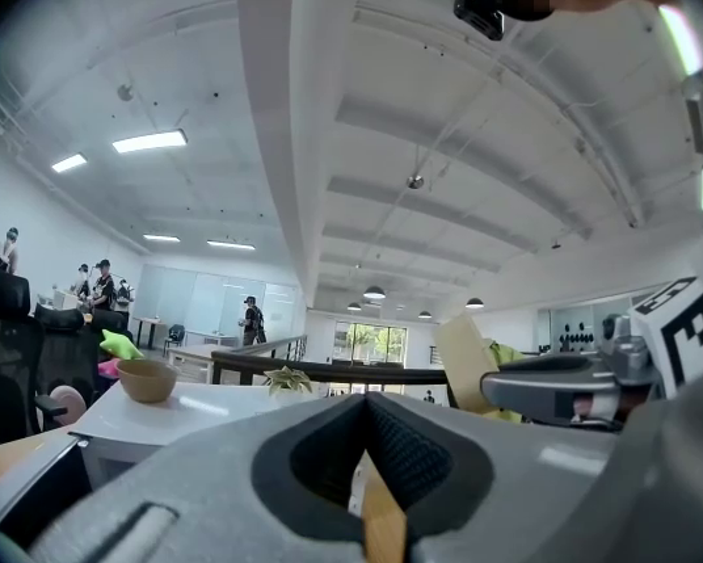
How far into the scene is the spot at pixel (523, 268), counting from the camera?
A: 21.41m
B: 46.92m
C: 4.46m
D: 9.77m
Answer:
C
The spot at pixel (461, 214) — depth?
A: 6.51m
B: 3.49m
Answer:
B
From where the camera is, is the spot at pixel (420, 183) the more distant one compared to the spot at pixel (360, 354)?
A: Yes
B: No
Answer:
B
Estimate depth: the spot at pixel (352, 229).
A: 7.43m
B: 4.56m
Answer:
B
